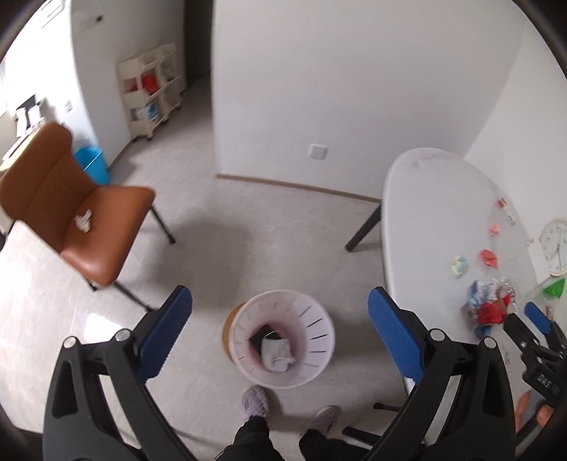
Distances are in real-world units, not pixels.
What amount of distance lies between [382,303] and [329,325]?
0.468 meters

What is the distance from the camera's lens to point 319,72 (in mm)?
830

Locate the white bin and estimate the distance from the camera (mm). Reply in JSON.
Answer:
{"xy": [284, 340], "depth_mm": 668}

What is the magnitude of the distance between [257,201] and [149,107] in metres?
1.408

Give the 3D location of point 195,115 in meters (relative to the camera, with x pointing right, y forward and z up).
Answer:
(-0.890, 1.972, 1.217)

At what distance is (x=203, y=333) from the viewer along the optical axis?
909 millimetres

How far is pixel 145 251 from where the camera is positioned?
3.586 feet

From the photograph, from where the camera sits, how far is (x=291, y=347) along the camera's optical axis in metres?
0.658

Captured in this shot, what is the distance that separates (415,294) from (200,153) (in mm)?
1730

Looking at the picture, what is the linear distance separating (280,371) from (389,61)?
4.405 feet

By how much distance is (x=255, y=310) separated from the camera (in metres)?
0.572

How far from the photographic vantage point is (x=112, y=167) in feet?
4.736

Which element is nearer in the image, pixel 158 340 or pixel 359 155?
pixel 158 340

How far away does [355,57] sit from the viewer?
2.405 feet

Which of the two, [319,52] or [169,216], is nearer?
[319,52]

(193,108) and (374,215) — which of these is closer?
(374,215)

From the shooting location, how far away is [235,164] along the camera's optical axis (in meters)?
1.381

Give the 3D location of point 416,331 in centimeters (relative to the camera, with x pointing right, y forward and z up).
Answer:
(5.6, 7.0, -4.1)
